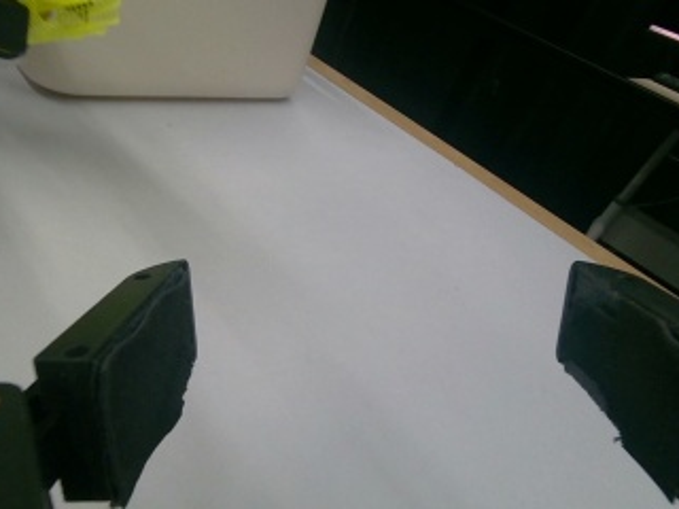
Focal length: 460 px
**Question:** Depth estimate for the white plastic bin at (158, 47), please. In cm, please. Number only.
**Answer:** 34.3

